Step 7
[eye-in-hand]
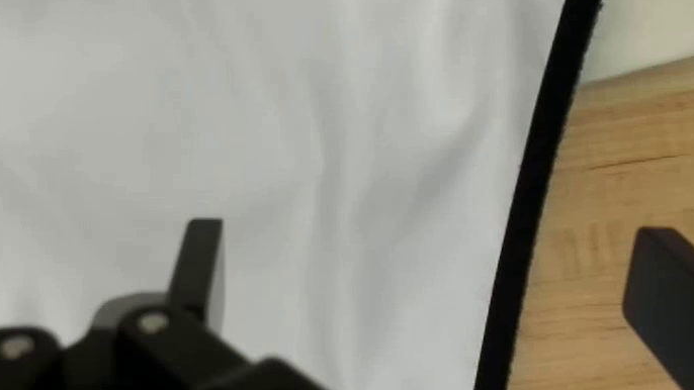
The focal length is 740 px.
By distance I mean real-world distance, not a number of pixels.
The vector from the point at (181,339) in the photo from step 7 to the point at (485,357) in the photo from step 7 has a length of 26 cm.
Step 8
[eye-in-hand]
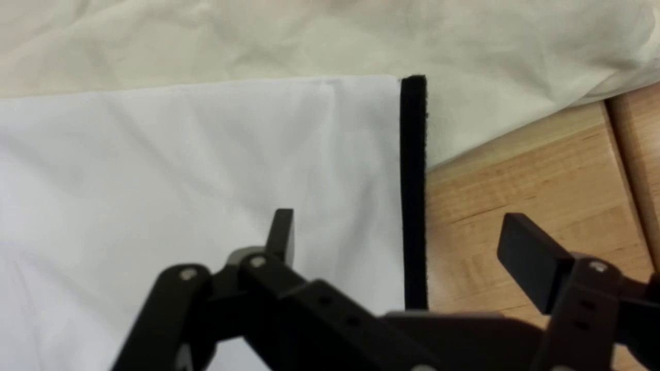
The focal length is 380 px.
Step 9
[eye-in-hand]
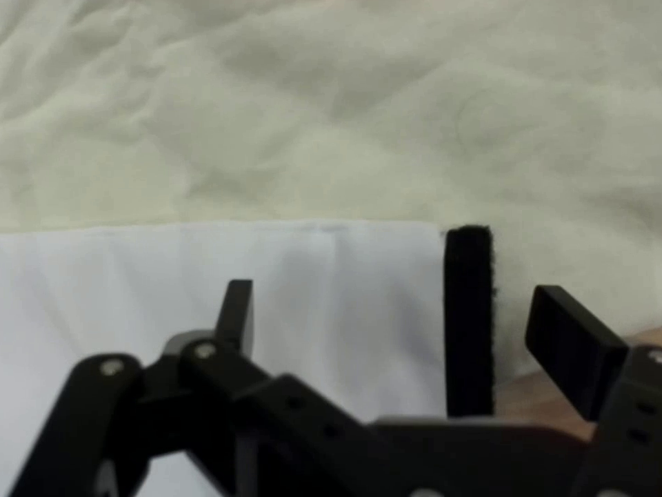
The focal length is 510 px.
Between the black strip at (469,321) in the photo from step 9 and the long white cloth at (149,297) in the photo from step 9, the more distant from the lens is the long white cloth.
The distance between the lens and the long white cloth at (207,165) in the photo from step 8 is 24 cm.
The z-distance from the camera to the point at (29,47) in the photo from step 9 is 20 cm.
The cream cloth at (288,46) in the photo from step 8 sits 22 cm from the camera.
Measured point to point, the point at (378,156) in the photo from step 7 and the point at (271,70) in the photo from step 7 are 6 cm apart.
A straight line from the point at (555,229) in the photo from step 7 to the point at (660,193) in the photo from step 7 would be 4 cm long.
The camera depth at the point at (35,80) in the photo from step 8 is 24 cm.
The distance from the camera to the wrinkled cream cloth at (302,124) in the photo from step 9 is 18 cm.
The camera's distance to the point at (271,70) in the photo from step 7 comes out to 30 cm.
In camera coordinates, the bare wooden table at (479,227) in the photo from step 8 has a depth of 23 cm.
